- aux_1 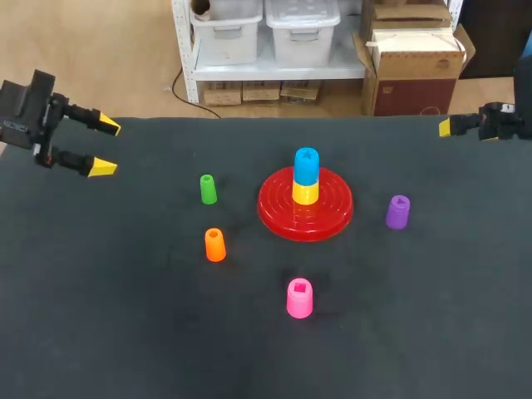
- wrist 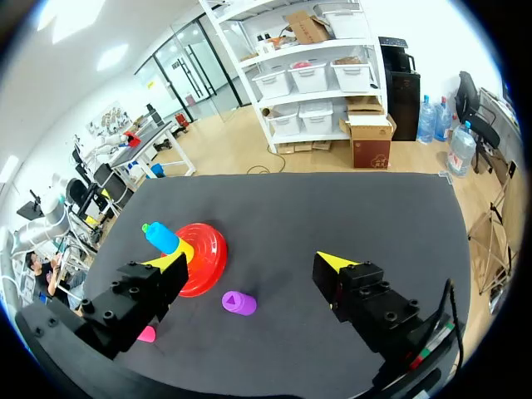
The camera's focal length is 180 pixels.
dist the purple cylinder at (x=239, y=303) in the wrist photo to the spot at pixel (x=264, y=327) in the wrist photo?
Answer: Best guess: 6.6 cm.
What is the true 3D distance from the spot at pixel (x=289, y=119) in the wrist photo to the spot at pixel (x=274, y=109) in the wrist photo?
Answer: It's about 18.6 cm.
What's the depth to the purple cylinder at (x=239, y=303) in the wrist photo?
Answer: It's about 20.9 cm away.
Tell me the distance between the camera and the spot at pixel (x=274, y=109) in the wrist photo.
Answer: I'd estimate 157.5 cm.
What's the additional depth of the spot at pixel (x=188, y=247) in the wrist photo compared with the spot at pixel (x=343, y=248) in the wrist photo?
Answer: Just about 6.7 cm.
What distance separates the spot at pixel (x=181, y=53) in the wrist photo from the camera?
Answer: Depth: 282.8 cm.
